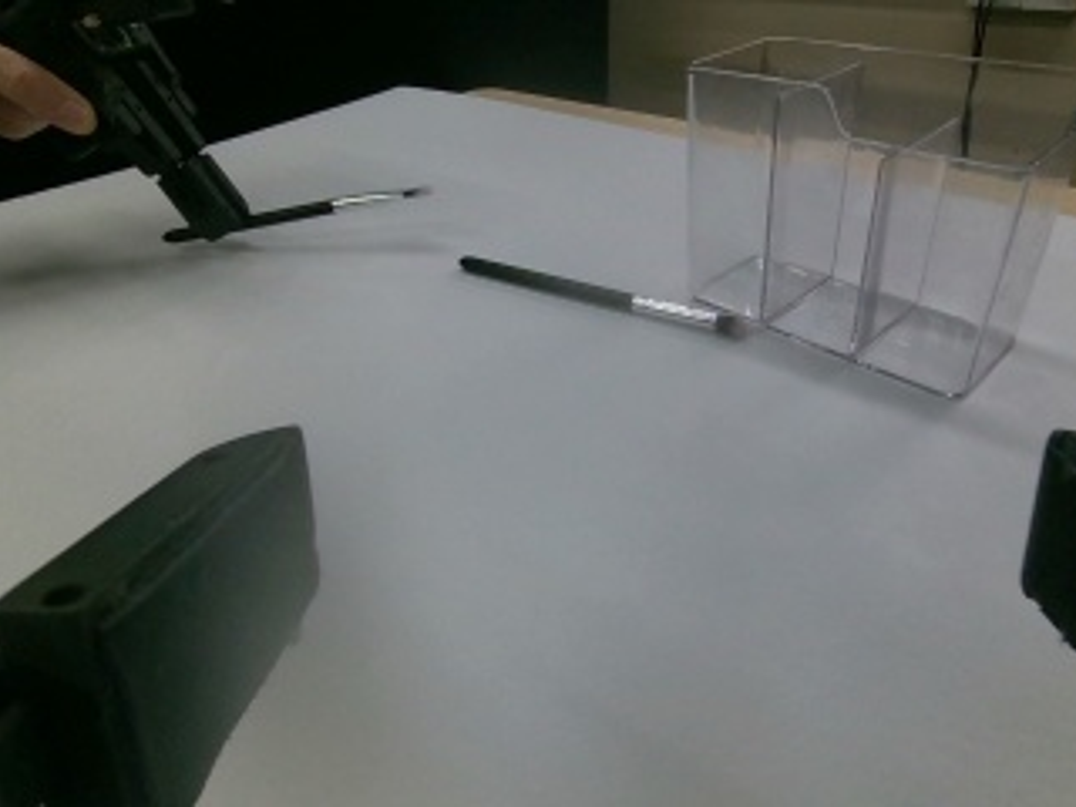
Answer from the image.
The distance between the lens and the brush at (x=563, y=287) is thirty-four centimetres.
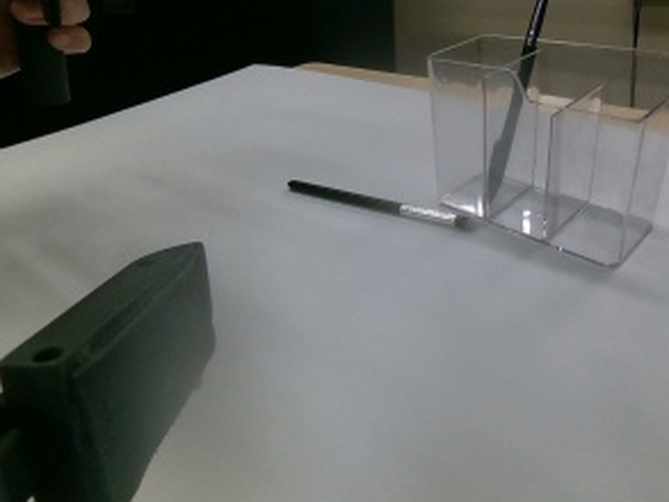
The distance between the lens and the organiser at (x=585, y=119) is twenty-four centimetres.
